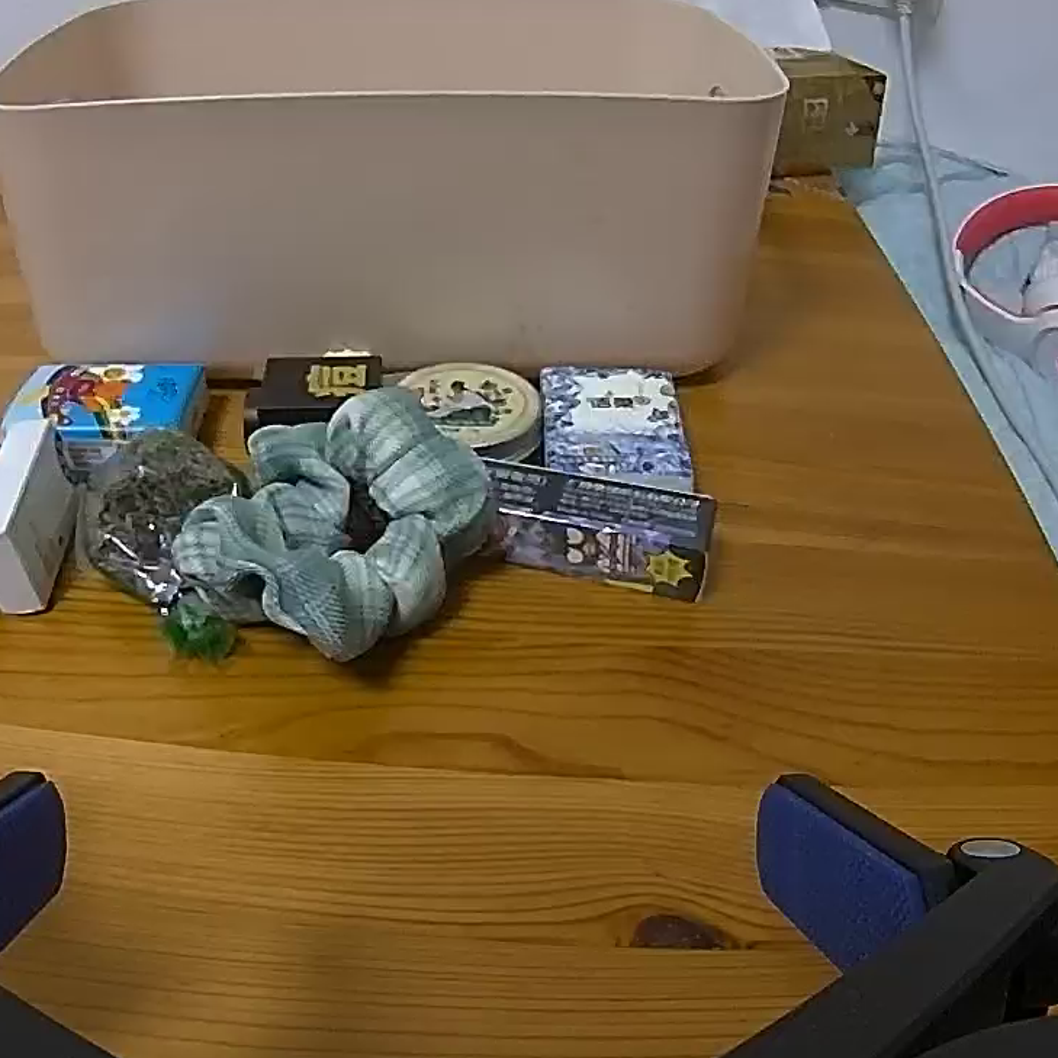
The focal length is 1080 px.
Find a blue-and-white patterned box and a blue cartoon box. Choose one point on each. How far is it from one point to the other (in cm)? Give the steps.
Blue-and-white patterned box: pixel (614, 421), depth ≈ 34.8 cm
Blue cartoon box: pixel (111, 402), depth ≈ 35.8 cm
Gap across the image ≈ 16.9 cm
Depth gap = 35.8 − 34.8 = 1.0 cm
Distance = √(gap across the image² + depth gap²) = √(16.9² + 1.0²) = 16.9 cm
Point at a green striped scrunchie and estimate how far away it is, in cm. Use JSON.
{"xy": [357, 515], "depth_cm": 30.7}
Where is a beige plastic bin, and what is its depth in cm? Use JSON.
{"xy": [386, 196], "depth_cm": 34.3}
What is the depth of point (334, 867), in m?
0.243
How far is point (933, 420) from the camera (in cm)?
39.6
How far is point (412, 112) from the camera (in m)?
0.322
